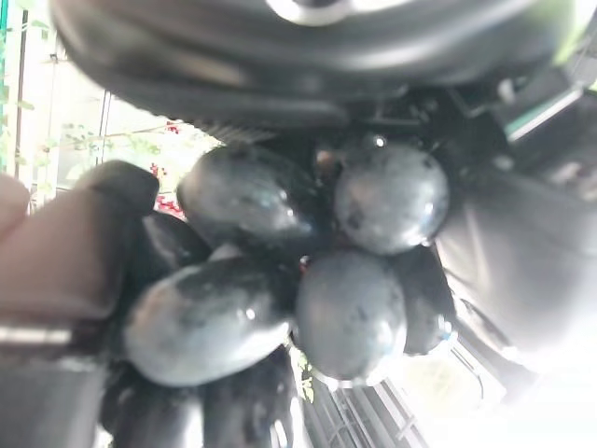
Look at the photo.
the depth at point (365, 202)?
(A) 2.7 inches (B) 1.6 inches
(A)
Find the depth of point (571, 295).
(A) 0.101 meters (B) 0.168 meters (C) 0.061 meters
(C)
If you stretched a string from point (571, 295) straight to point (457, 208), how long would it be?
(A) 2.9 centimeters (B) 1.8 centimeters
(A)
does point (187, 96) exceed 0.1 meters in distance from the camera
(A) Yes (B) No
(B)
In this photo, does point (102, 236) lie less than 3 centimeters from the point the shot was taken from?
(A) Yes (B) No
(B)
